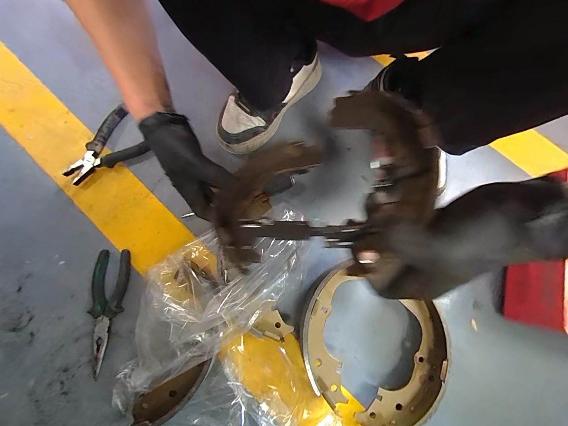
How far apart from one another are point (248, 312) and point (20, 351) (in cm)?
37.1

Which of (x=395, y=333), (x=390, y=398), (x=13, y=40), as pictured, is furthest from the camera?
(x=13, y=40)

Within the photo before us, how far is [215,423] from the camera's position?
14.29 inches

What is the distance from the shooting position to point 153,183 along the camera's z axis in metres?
0.464

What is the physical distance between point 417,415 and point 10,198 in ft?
2.576

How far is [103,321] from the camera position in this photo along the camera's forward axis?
1.257 feet

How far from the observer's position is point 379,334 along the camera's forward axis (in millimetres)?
418

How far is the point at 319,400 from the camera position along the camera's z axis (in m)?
0.366

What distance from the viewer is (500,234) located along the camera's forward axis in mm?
164

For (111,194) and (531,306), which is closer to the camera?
(531,306)

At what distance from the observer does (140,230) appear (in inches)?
16.93

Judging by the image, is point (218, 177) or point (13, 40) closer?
point (218, 177)

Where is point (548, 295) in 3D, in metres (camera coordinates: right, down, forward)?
(0.399, 0.124, 0.368)

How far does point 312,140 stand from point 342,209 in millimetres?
174

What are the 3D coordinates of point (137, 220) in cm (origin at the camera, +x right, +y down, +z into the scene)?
(-26.3, 1.3, 43.7)

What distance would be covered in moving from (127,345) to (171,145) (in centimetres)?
33.2

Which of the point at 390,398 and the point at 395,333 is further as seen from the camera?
the point at 395,333

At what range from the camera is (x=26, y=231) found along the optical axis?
435 mm

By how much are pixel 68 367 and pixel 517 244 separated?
0.588m

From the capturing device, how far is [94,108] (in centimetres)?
55.5

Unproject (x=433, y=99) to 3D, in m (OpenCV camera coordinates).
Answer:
(0.214, -0.162, 0.348)

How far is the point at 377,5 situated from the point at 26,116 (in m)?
0.670

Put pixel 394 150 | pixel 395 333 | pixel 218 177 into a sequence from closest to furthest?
pixel 394 150 → pixel 218 177 → pixel 395 333
